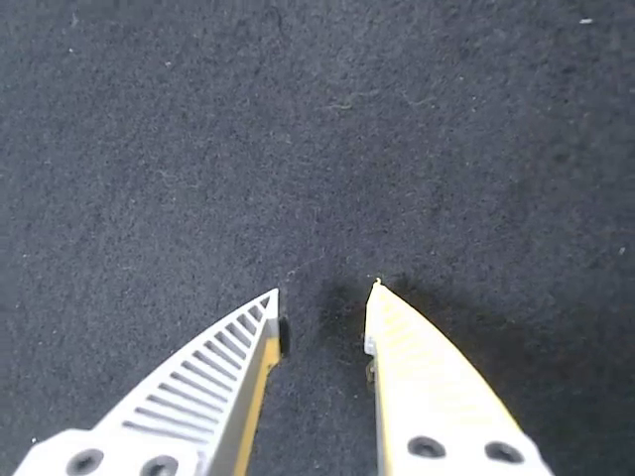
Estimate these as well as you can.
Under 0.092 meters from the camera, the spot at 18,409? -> no
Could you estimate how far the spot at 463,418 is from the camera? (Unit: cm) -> 7.9 centimeters
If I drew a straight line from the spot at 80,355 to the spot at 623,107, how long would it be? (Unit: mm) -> 177 millimeters
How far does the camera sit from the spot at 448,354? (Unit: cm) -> 9.5 centimeters
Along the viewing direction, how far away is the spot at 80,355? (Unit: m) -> 0.154 meters
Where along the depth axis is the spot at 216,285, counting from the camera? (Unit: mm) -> 141 millimeters
